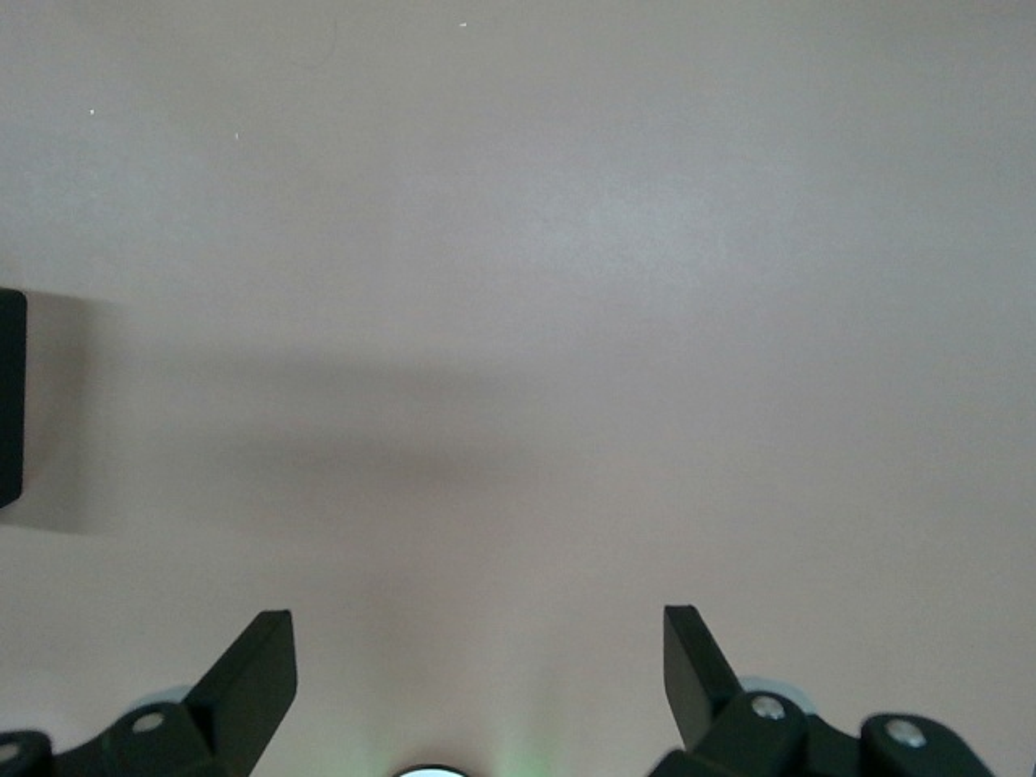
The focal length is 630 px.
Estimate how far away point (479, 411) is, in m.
0.639
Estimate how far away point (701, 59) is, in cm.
57.8
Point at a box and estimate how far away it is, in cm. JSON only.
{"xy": [12, 399], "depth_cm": 62.4}
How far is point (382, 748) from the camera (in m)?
0.706
